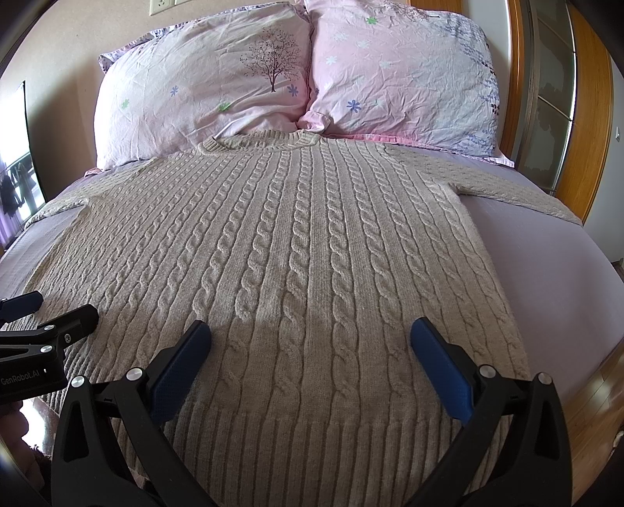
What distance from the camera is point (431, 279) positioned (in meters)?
0.134

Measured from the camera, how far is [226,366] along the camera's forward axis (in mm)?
97

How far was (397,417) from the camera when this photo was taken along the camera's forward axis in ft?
0.255

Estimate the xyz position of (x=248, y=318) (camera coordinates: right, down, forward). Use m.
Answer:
(-0.032, 0.033, 0.116)

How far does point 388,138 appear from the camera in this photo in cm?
40.7

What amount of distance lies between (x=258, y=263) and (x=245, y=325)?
45 mm

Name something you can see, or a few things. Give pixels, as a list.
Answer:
- power outlet (162, 4)

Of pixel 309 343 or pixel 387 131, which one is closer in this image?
pixel 309 343

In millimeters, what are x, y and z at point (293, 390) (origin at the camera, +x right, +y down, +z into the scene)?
(-8, 58, 90)

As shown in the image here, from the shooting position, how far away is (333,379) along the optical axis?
0.307 ft

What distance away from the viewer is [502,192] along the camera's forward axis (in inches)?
9.95

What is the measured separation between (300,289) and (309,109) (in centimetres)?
40.8

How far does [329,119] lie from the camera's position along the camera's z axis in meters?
0.390

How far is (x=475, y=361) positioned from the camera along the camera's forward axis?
9.0 centimetres

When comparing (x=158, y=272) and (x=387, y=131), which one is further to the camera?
(x=387, y=131)

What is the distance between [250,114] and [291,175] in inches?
8.31

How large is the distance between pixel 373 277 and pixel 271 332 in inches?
2.61
